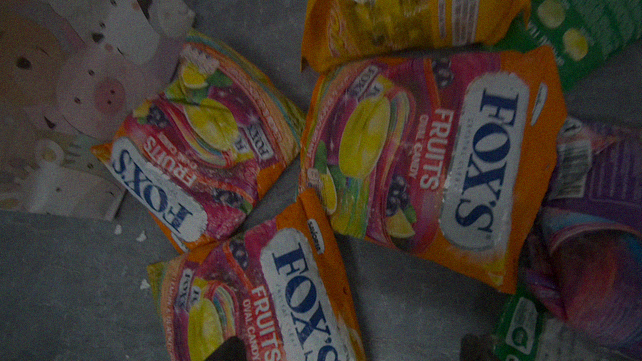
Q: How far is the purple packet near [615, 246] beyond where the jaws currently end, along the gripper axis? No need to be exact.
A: Approximately 4 centimetres
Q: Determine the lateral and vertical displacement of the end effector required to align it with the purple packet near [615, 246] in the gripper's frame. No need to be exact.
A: 13 centimetres to the right, 2 centimetres up
